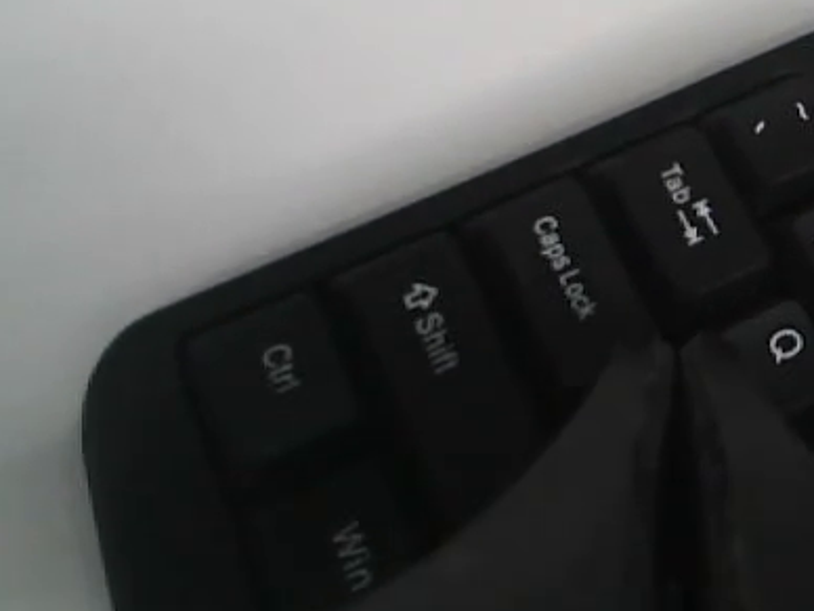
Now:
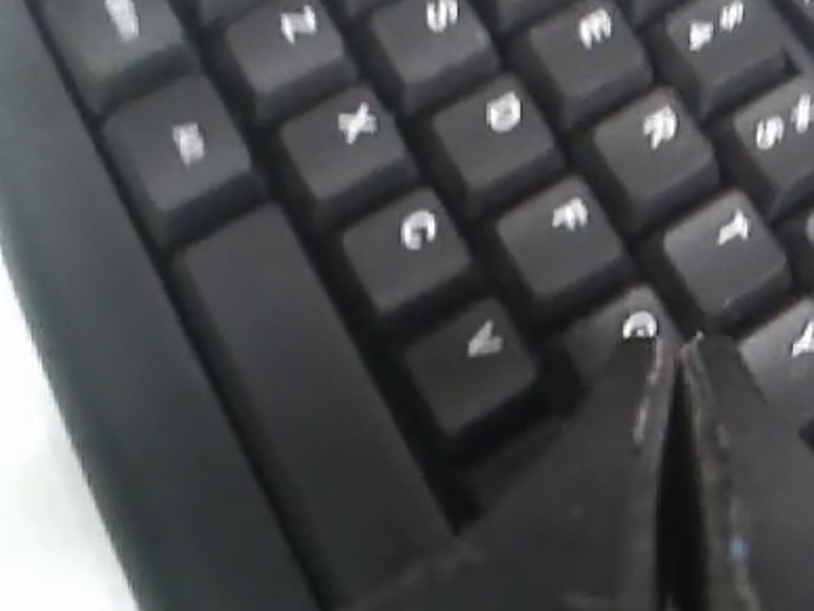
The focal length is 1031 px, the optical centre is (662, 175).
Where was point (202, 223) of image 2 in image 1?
out of view
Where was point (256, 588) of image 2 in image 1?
out of view
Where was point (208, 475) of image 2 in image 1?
out of view
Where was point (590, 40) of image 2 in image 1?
out of view
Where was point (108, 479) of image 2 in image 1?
out of view
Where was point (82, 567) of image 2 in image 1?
out of view
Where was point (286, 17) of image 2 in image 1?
hidden
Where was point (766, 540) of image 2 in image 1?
on the gripper
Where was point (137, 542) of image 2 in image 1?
out of view
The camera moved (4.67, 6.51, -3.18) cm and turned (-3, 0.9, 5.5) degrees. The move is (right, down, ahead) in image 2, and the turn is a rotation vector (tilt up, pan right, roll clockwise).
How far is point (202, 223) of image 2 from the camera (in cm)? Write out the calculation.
In image 1: out of view, so can't triangulate
Depth: about 14.8 cm
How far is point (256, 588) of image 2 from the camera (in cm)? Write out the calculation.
In image 1: out of view, so can't triangulate
Depth: about 13.3 cm
